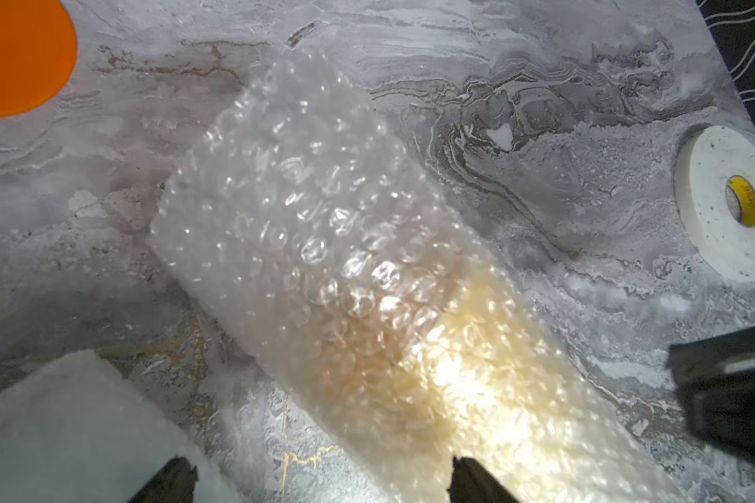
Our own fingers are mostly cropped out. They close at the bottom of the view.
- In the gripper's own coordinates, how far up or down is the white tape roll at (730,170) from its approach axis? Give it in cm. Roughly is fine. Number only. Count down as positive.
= -4
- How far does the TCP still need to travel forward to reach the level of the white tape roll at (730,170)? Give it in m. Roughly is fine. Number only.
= 0.23
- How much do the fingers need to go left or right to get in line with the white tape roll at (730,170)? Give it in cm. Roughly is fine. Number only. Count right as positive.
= +34
